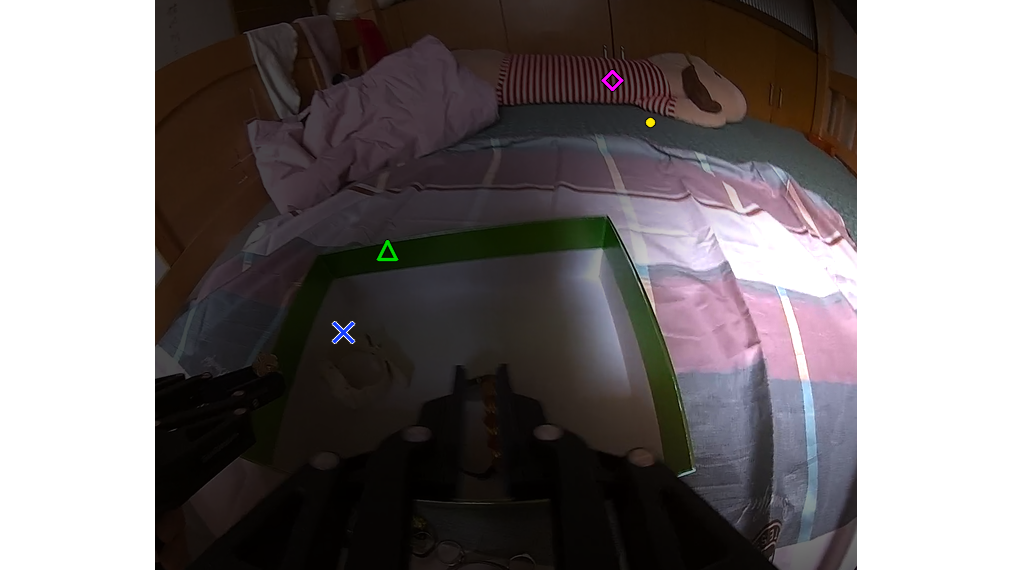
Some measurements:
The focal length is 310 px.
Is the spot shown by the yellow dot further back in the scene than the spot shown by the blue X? yes
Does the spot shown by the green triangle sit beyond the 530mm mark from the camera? no
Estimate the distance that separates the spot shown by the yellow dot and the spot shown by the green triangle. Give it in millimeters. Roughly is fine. approx. 729mm
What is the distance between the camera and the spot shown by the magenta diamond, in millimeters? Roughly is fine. approx. 711mm
